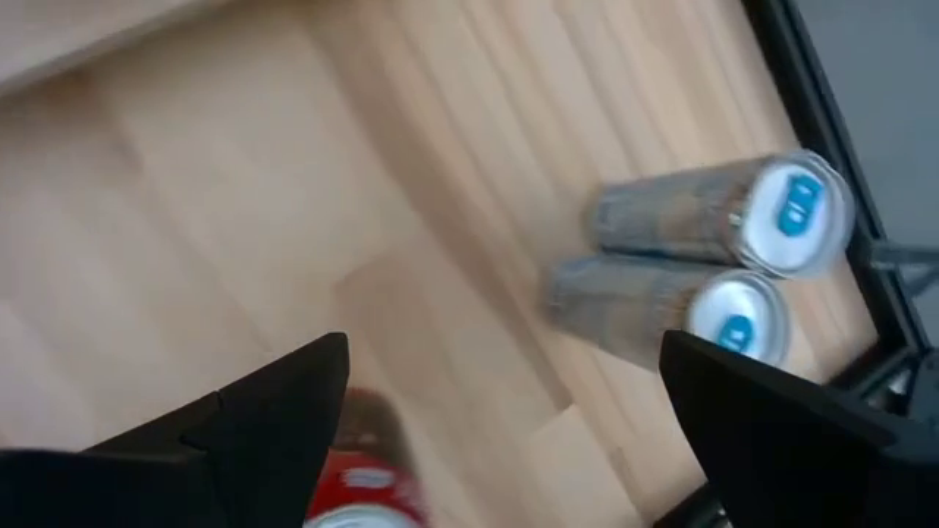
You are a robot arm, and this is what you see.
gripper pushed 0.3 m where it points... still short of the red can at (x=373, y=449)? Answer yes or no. no
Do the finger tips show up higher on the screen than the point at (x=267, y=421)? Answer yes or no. yes
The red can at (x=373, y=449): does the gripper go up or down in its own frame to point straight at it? down
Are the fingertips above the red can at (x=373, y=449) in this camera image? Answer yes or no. yes
